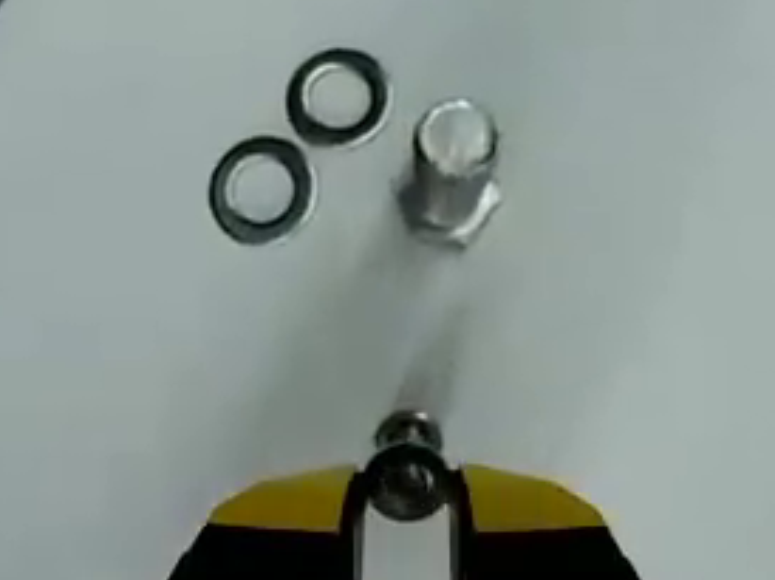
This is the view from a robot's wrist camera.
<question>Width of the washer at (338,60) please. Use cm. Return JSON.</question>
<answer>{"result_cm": 3.4}</answer>
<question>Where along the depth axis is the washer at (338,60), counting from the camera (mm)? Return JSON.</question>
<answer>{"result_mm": 201}</answer>
